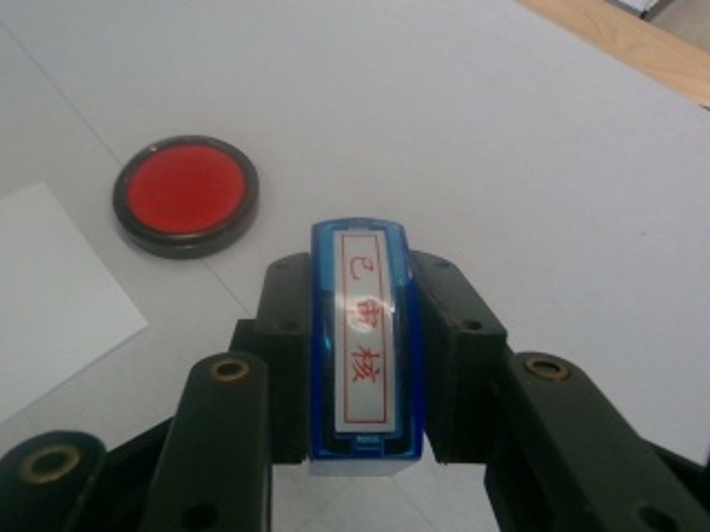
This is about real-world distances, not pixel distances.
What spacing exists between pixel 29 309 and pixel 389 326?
0.599 ft

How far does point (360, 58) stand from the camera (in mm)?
310

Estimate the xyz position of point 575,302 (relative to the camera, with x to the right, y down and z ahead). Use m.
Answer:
(0.100, 0.017, 0.229)

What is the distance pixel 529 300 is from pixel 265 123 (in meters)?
0.17

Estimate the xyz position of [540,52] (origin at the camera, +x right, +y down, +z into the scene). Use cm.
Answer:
(12.3, -14.3, 33.1)

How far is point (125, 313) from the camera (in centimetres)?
20.1

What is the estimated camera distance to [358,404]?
3.34 inches

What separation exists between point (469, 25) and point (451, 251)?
0.637 feet

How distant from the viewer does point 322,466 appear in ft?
0.29

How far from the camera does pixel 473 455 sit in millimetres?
81

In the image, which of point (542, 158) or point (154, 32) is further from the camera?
point (154, 32)

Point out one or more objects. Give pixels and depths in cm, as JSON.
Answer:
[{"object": "blue stamp", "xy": [362, 351], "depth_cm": 8.7}]

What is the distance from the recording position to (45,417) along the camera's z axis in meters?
0.17

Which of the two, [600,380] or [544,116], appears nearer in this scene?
[600,380]

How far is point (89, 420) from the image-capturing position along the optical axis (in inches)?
6.96

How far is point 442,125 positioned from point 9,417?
0.837 feet

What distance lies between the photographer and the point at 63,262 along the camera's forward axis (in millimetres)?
210
